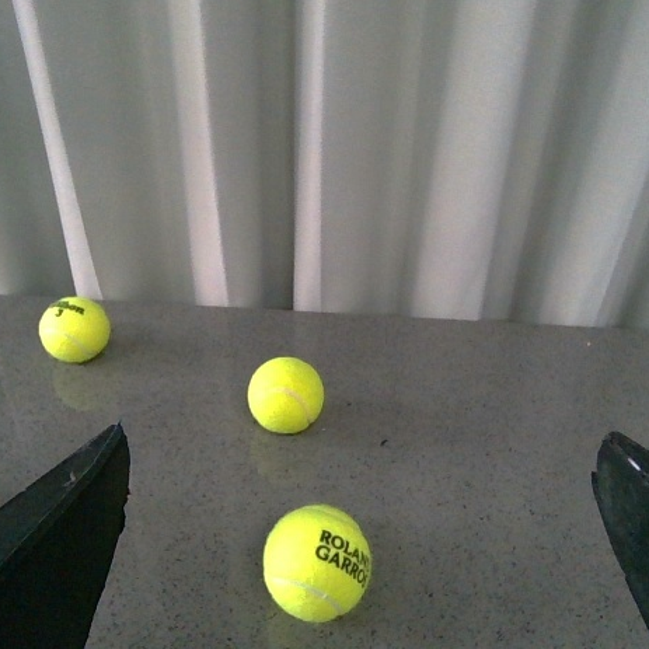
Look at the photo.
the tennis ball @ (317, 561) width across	6.5 cm
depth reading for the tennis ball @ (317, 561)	32.3 cm
